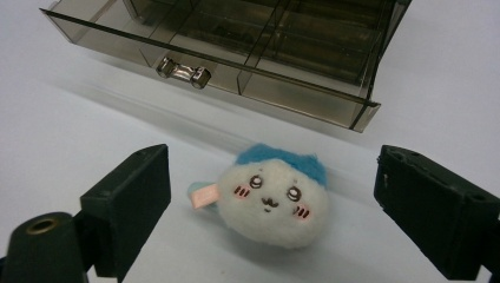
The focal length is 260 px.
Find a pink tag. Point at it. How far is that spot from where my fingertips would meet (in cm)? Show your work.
Where the fingertips would meet: pixel (269, 156), depth ≈ 11.2 cm
Pink tag: pixel (205, 196), depth ≈ 14.7 cm
Ahead = object depth - fingertip depth = 14.7 - 11.2 = 3.5 cm
Right of the fingertips ≈ -3.4 cm
Down from the fingertips ≈ 2.5 cm
Straight-line distance = √(ahead² + right² + down²) = √(3.5² + (-3.4)² + 2.5²) = 5.5 cm
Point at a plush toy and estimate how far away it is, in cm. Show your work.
Position in the image: (268, 192)
Opposite edges: (215, 182), (328, 208)
Apparent span = √((328 - 215)² + (208 - 182)²) = 116 px
Actual span ≈ 6.3 cm
Distance = focal length × actual span / apparent span = 260 × 6.3 / 116 = 14.1 cm
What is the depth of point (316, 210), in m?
0.13
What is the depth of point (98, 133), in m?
0.20
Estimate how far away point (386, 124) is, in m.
0.19
